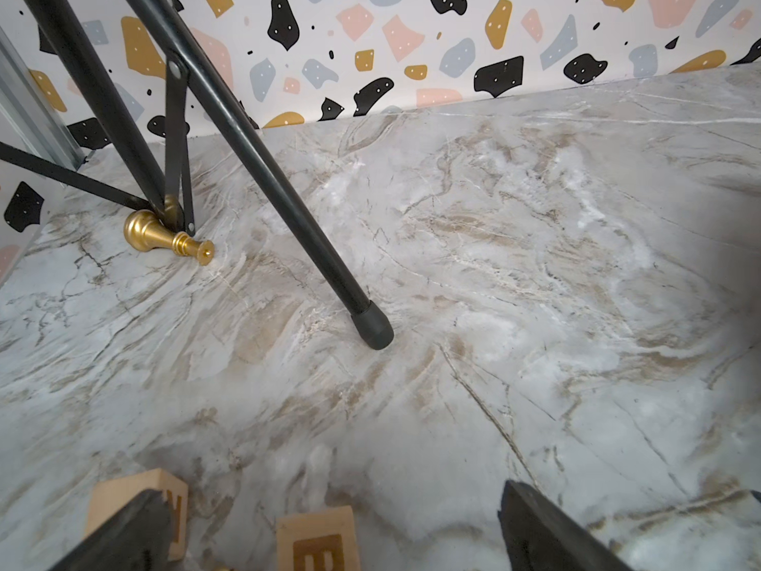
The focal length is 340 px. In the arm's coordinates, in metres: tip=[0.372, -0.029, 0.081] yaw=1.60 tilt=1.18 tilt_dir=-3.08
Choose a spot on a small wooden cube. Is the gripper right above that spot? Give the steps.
Small wooden cube: pixel (319, 569)
Where the gripper would land: (346, 535)
Error right in the picture ≈ -0.009 m
Error up in the picture ≈ -0.010 m
Picture right, in the arm's axes = (cos(yaw), sin(yaw)) = (cos(1.60), sin(1.60)) = (-0.029, 1.000)
Picture up, in the arm's axes = (-sin(yaw), cos(yaw)) = (-1.000, -0.029)
Move = error right * picture right + error up * picture up = -0.009 * (-0.029, 1.000) + (-0.010) * (-1.000, -0.029) = (0.010, -0.009) m
Goal = tip + move = (0.372, -0.029) + (0.010, -0.009) = (0.382, -0.038) m
Length of the move = sqrt(0.010^2 + (-0.009)^2) = 0.013 m
Lined up (within 0.02 m)? 0.013 < 0.02, so yes
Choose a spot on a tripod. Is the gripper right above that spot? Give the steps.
Tripod: pixel (190, 71)
Where the gripper would land: (346, 535)
Error right in the picture ≈ -0.052 m
Error up in the picture ≈ 0.131 m
Picture right, in the arm's axes = (cos(yaw), sin(yaw)) = (cos(1.60), sin(1.60)) = (-0.029, 1.000)
Picture up, in the arm's axes = (-sin(yaw), cos(yaw)) = (-1.000, -0.029)
Move = error right * picture right + error up * picture up = -0.052 * (-0.029, 1.000) + 0.131 * (-1.000, -0.029) = (-0.129, -0.056) m
Goal = tip + move = (0.372, -0.029) + (-0.129, -0.056) = (0.243, -0.085) m
Length of the move = sqrt((-0.129)^2 + (-0.056)^2) = 0.141 m
Lined up (within 0.02 m)? 0.141 >= 0.02, so no
